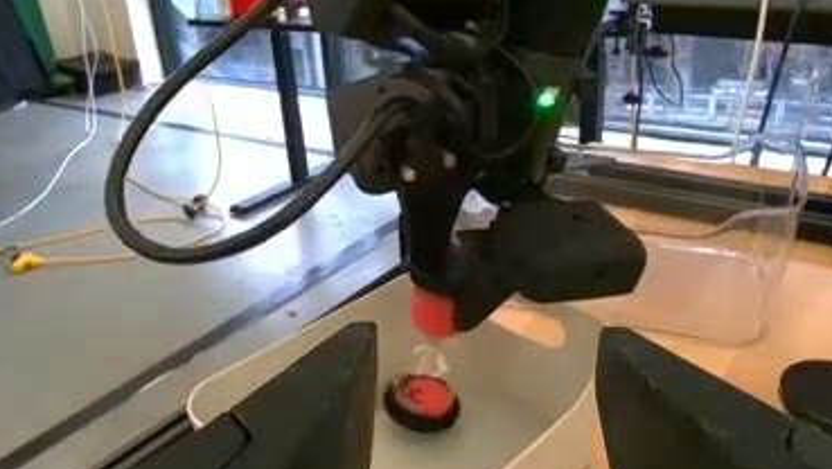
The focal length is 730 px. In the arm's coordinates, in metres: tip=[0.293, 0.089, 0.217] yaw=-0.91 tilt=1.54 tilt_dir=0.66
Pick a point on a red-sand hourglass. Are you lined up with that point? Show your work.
Red-sand hourglass: pixel (427, 366)
Where the gripper would land, going straight down: below the image
Error right in the image ≈ -0.008 m
Error up in the image ≈ 0.299 m
Image right, in the arm's axes = (cos(yaw), sin(yaw)) = (cos(-0.91), sin(-0.91)) = (0.614, -0.790)
Image up, in the arm's axes = (-sin(yaw), cos(yaw)) = (0.790, 0.614)
Move = error right × image right + error up × image up = -0.008 × (0.614, -0.790) + 0.299 × (0.790, 0.614) = (0.231, 0.190) m
New position = tip + move = (0.293, 0.089) + (0.231, 0.190) = (0.524, 0.279) m
Distance to move = √(0.231² + 0.190²) = 0.299 m
Lined up (within 0.02 m)? 0.299 ≥ 0.02, so no
